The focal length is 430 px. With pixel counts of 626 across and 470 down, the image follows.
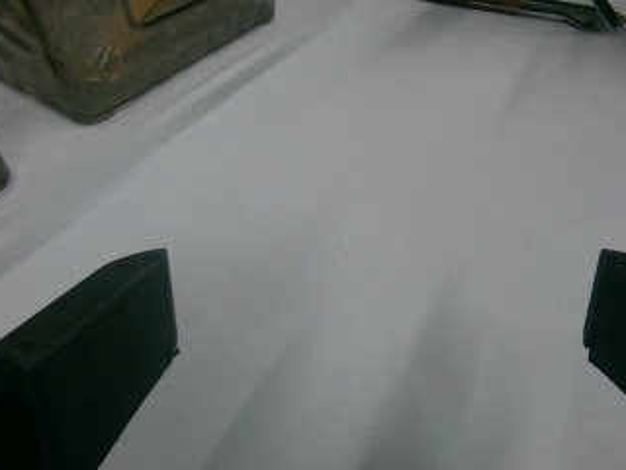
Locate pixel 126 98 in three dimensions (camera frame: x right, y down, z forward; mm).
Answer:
(-86, -63, 201)

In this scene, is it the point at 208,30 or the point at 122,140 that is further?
the point at 208,30

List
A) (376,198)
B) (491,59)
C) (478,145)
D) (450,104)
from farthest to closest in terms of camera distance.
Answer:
(491,59) > (450,104) > (478,145) > (376,198)

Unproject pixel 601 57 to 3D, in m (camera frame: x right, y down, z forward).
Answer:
(0.213, -0.131, 0.297)

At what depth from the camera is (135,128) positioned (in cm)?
19.9

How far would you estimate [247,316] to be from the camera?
0.475ft

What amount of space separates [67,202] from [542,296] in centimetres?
18.8

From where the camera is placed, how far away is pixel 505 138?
0.732ft

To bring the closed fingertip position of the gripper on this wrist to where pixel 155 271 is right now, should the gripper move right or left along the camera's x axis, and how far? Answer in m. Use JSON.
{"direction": "left", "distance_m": 0.046}

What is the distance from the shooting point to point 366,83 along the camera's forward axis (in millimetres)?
244

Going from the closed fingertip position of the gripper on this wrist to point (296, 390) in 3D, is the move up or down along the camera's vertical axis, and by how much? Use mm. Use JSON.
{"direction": "down", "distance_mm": 40}

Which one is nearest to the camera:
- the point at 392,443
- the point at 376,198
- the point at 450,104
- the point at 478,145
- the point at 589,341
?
the point at 589,341

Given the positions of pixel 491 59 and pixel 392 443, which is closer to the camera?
pixel 392 443

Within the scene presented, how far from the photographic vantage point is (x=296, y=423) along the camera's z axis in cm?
12.4

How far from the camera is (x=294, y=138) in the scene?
0.206 m

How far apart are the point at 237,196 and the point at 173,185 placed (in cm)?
2.7

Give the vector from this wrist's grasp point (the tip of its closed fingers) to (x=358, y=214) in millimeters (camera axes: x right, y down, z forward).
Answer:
(2, -16, 66)

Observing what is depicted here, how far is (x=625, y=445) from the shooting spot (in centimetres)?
12.7

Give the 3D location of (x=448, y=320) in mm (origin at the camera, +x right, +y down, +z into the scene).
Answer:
(49, 31, 150)

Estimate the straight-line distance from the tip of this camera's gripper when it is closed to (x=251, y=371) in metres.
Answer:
0.054

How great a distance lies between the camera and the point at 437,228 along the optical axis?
6.99 inches

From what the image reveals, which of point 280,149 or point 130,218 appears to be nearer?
point 130,218

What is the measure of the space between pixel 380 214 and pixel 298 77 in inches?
4.19

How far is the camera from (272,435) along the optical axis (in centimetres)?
12.2

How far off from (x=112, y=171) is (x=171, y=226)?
0.040 meters

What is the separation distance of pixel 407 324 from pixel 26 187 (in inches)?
6.08

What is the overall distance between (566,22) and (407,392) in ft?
1.133
